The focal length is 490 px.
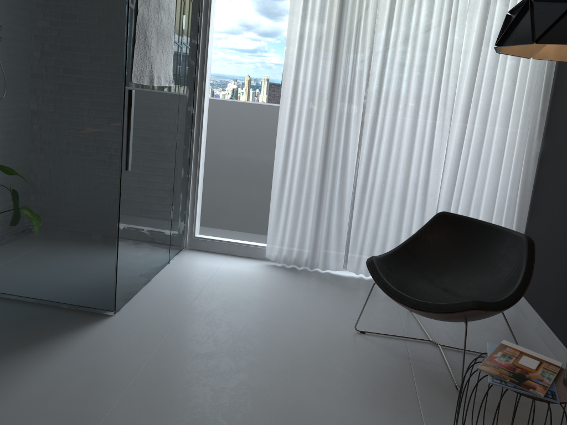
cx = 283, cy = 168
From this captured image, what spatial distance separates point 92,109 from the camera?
8.53ft

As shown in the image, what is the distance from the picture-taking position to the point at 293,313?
9.88ft

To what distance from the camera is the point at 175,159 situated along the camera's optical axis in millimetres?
3473

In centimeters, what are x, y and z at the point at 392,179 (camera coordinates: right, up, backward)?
(79, -8, -356)

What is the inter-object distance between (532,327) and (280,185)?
76.0 inches

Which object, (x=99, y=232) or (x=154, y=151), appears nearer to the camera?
(x=99, y=232)

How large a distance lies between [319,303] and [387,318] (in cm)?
44

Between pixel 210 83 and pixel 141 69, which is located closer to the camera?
pixel 141 69

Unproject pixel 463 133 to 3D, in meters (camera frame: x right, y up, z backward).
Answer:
(1.25, 0.25, -3.39)

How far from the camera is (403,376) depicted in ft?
8.04

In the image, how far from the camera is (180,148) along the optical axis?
3.55 metres

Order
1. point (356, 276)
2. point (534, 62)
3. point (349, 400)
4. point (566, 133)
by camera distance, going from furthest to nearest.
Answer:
point (356, 276) → point (534, 62) → point (566, 133) → point (349, 400)

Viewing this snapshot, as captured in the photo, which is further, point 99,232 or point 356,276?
point 356,276

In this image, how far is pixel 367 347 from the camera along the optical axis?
8.84 ft

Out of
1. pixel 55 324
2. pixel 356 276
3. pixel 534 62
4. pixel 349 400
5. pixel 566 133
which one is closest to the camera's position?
pixel 349 400

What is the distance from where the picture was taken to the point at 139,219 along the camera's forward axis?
117 inches

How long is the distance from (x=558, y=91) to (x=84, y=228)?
307 cm

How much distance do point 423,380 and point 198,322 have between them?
124 cm

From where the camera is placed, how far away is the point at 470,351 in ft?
9.02

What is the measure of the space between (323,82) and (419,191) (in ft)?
3.48

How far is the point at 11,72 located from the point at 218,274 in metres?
1.83

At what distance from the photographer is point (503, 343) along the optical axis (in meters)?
1.96

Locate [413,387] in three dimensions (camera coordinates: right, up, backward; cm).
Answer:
(63, -106, -237)
